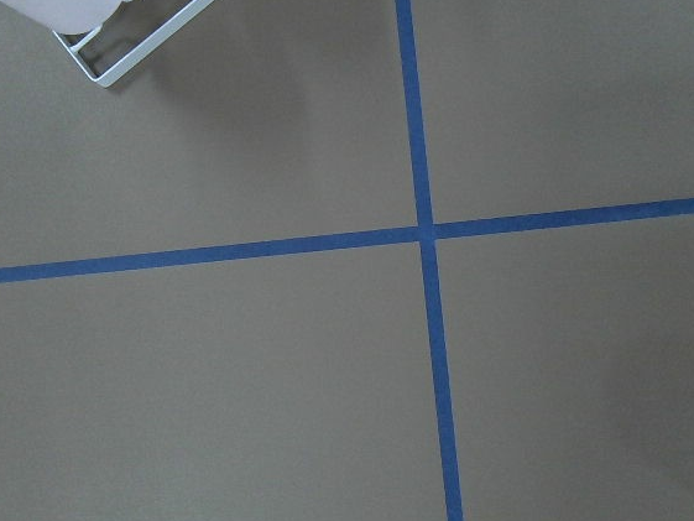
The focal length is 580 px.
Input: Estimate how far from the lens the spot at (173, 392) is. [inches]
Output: 15.3 in
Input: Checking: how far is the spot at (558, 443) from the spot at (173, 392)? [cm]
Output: 25.4 cm
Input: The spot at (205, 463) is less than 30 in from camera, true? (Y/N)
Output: Y
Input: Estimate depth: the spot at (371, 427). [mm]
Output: 378 mm
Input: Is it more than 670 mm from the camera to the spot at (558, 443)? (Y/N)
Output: N
